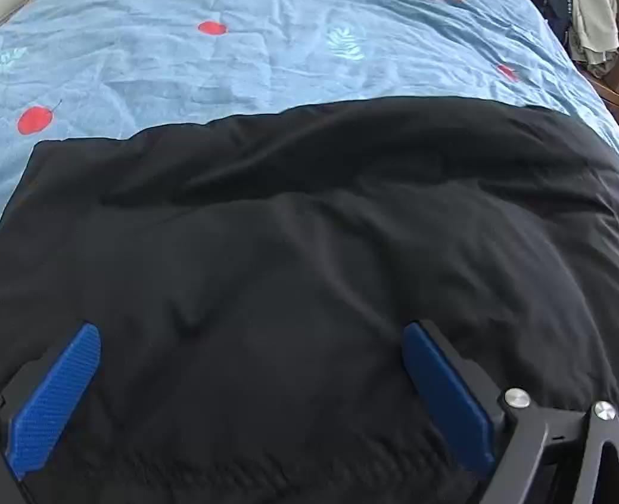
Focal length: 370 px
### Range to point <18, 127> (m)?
Approximately 0.291 m

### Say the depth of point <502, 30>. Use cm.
Approximately 66.7 cm

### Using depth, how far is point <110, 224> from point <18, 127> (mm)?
Approximately 289 mm

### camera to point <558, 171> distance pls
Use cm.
Approximately 15.6 cm

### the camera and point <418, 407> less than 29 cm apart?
Yep

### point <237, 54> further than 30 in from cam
Nope

